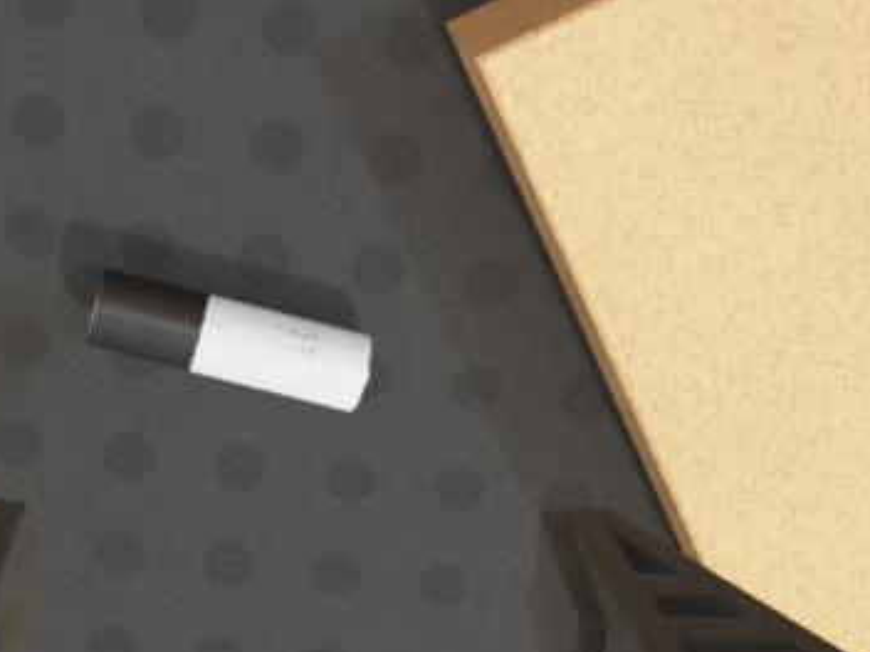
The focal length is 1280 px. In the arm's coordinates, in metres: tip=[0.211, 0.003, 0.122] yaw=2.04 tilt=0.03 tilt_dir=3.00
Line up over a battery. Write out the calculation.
Battery: at (231, 339)
Going straight down, the gripper lands at: (278, 238)
Gap right in the image ≈ -0.008 m
Gap up in the image ≈ -0.014 m
Image right, in the arm's axes = (cos(yaw), sin(yaw)) = (cos(2.04), sin(2.04)) = (-0.452, 0.892)
Image up, in the arm's axes = (-sin(yaw), cos(yaw)) = (-0.892, -0.452)
Move = gap right × image right + gap up × image up = -0.008 × (-0.452, 0.892) + (-0.014) × (-0.892, -0.452) = (0.016, -0.001) m
Target = tip + move = (0.211, 0.003) + (0.016, -0.001) = (0.227, 0.002) m
Length of the move = √(0.016² + (-0.001)²) = 0.016 m
Lined up before the move (within 0.02 m)? 0.016 < 0.02, so yes
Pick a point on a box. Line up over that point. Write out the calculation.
Box: at (799, 265)
Going straight down, the gripper lands at: (278, 238)
Gap right in the image ≈ 0.081 m
Gap up in the image ≈ 0.009 m, after correcting for the viewing angle (in raw pixels, the point is below the landing spot)
Image right, in the arm's axes = (cos(yaw), sin(yaw)) = (cos(2.04), sin(2.04)) = (-0.452, 0.892)
Image up, in the arm's axes = (-sin(yaw), cos(yaw)) = (-0.892, -0.452)
Move = gap right × image right + gap up × image up = 0.081 × (-0.452, 0.892) + 0.009 × (-0.892, -0.452) = (-0.045, 0.068) m
Target = tip + move = (0.211, 0.003) + (-0.045, 0.068) = (0.166, 0.071) m
Length of the move = √((-0.045)² + 0.068²) = 0.082 m
Lined up before the move (within 0.02 m)? 0.082 ≥ 0.02, so no
